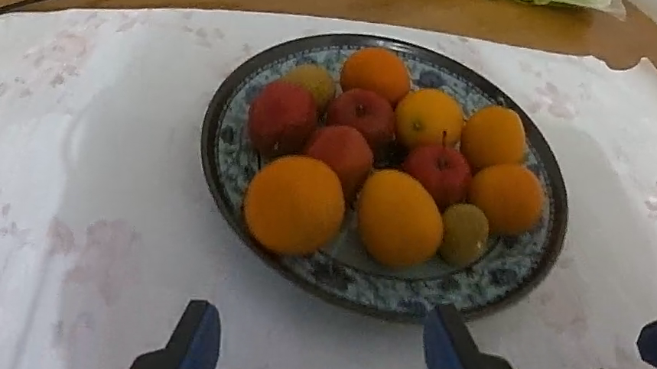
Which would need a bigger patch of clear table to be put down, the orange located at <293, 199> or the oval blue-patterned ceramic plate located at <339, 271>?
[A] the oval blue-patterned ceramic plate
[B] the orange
[A]
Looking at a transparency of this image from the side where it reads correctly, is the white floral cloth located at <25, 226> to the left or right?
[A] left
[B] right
[A]
